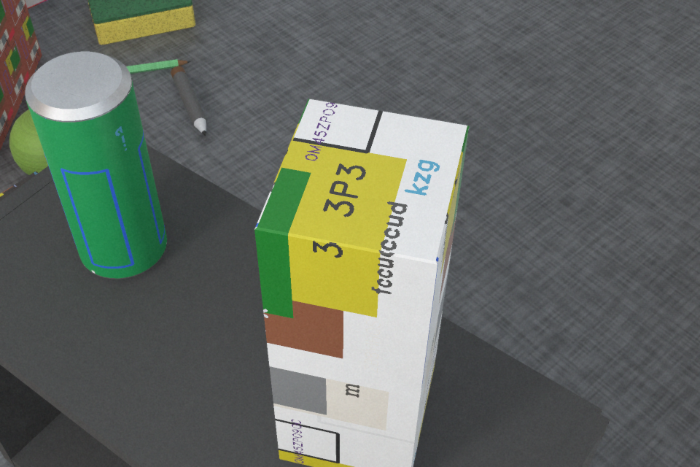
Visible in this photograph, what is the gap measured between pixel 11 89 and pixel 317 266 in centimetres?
73.4

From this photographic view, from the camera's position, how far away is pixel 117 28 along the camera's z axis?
41.35 inches

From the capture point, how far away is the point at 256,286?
54.3 centimetres

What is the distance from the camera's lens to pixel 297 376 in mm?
404

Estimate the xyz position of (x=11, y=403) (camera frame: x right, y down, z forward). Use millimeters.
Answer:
(-250, 125, 673)

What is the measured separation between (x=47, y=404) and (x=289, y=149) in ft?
1.461

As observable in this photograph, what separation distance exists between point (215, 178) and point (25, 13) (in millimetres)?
293

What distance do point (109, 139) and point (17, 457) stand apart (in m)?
0.358

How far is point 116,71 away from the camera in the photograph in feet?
1.521

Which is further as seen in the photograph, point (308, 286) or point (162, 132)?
point (162, 132)

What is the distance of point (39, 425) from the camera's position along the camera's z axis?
2.352 ft

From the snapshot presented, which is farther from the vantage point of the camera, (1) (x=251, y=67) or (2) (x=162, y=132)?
(1) (x=251, y=67)

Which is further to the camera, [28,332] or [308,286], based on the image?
[28,332]

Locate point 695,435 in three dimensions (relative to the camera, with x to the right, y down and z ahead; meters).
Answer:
(0.280, 0.164, 0.738)

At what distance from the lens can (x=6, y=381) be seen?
2.154ft

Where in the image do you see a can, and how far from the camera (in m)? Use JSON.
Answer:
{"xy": [99, 161], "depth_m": 0.469}

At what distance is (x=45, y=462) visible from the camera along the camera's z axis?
70.5 cm

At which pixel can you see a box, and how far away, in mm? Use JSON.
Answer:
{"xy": [357, 281], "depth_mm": 341}

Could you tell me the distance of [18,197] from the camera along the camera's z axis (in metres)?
0.588
